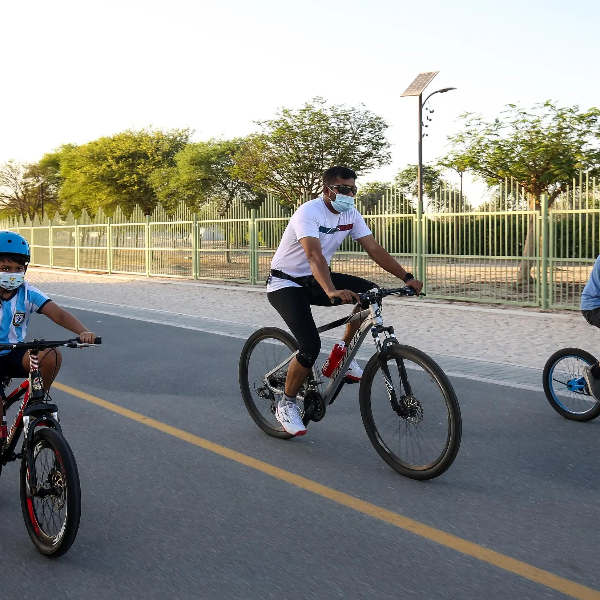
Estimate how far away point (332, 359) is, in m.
5.375
